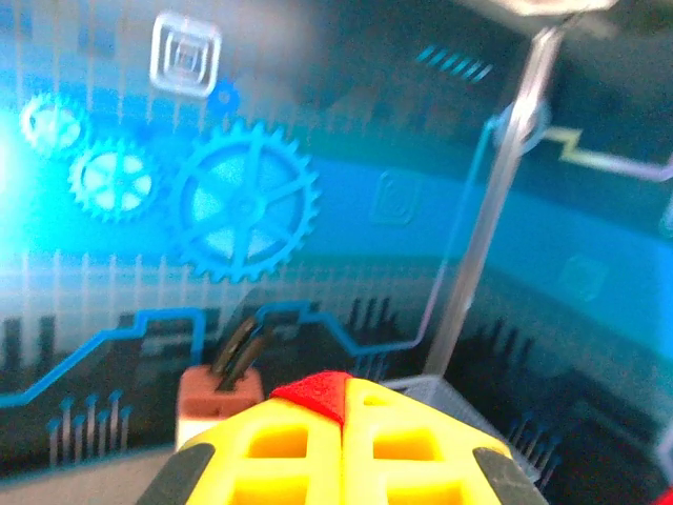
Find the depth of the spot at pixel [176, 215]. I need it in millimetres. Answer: 664 millimetres, roughly.
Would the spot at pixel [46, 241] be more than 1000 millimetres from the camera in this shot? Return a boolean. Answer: false
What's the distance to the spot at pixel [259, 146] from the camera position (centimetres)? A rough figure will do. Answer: About 69 centimetres from the camera.
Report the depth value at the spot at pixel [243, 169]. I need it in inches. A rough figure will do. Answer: Somewhere near 27 inches.
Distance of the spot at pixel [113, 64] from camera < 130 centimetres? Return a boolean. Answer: true
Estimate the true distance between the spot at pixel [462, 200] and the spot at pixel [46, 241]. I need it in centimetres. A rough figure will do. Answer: Approximately 83 centimetres.
